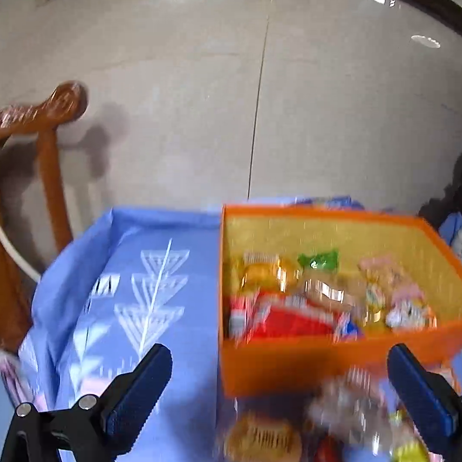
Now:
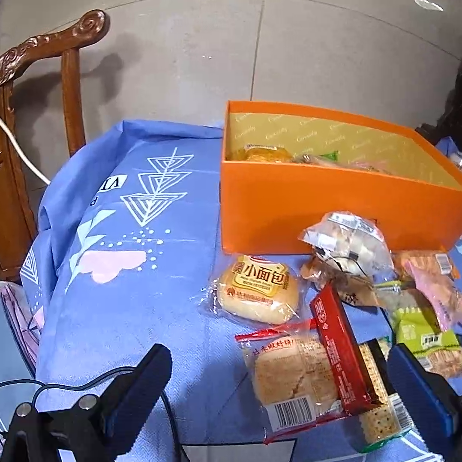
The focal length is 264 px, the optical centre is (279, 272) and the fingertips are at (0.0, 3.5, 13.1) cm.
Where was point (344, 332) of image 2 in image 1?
out of view
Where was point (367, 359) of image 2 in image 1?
out of view
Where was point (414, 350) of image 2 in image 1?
out of view
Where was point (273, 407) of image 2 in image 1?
out of view
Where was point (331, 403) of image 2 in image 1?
out of view
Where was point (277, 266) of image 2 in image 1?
[280, 429]
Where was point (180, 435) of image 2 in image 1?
out of view
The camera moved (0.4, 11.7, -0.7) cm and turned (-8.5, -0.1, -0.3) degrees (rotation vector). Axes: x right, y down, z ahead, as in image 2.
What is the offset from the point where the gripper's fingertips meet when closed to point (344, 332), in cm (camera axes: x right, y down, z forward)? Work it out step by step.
Same point in image 1: out of view, so can't triangulate
Estimated depth ≈ 21.0 cm
Right of the camera ≈ 5.4 cm
Down from the camera ≈ 4.9 cm
From the fingertips = (right, down, depth) - fingertips = (5.4, 4.9, 21.0) - (0.0, 3.5, 13.1) = (5.4, 1.4, 7.9) cm
Between the fingers? no
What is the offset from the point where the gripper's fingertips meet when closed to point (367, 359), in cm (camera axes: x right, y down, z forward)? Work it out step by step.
Same point in image 1: out of view, so can't triangulate
Estimated depth ≈ 21.4 cm
Right of the camera ≈ 7.8 cm
Down from the camera ≈ 7.6 cm
From the fingertips = (right, down, depth) - fingertips = (7.8, 7.6, 21.4) - (0.0, 3.5, 13.1) = (7.8, 4.1, 8.3) cm
Between the fingers? no
